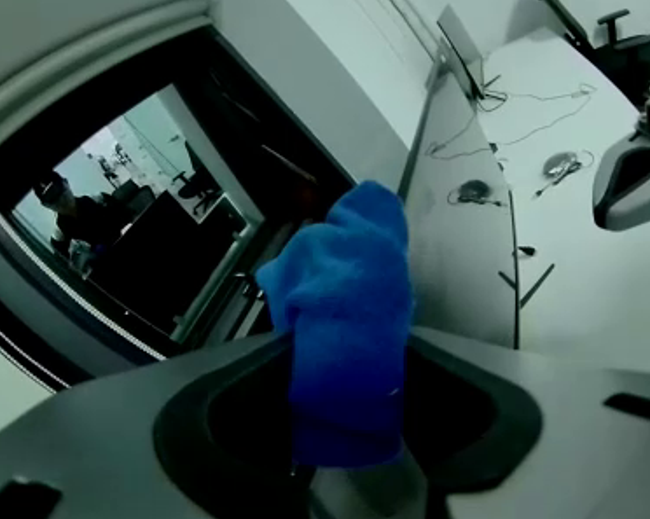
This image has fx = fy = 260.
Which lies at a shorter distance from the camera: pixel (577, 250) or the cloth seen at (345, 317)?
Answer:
cloth seen at (345, 317)
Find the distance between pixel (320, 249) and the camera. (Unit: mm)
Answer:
90
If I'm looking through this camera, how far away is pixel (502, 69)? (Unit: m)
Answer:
1.027
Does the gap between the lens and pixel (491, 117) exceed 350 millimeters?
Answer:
yes
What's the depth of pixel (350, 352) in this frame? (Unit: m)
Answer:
0.076
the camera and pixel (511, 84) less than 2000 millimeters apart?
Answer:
yes
